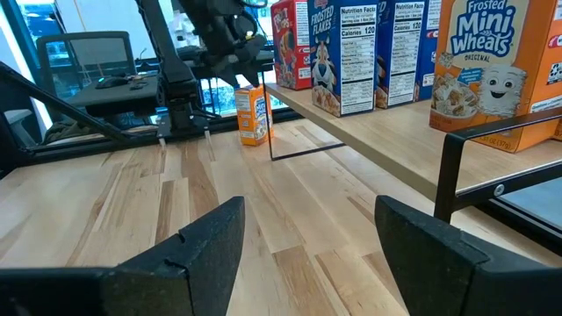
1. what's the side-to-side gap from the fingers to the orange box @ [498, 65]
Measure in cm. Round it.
Right: 13 centimetres.
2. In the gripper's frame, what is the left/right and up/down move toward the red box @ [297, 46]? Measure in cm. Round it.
Right: 1 centimetre, then up: 6 centimetres.
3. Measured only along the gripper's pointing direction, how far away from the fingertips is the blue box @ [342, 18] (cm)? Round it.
18 centimetres.
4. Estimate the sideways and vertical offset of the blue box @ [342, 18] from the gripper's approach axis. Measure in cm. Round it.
Right: 4 centimetres, then up: 8 centimetres.
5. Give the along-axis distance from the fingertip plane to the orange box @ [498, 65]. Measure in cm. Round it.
10 centimetres.
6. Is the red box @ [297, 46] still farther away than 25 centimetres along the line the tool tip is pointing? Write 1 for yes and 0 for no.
1
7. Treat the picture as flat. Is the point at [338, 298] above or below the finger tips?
In the picture, the point at [338, 298] is below the finger tips.
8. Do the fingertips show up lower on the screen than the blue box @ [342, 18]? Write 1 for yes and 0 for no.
1.
